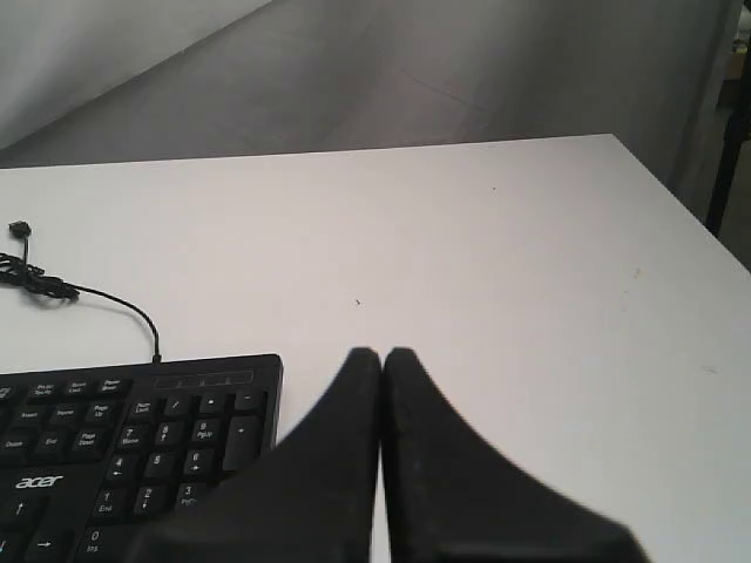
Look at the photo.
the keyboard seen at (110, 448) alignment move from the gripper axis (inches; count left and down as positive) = [+6, +5]
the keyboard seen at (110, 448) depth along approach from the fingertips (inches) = 6
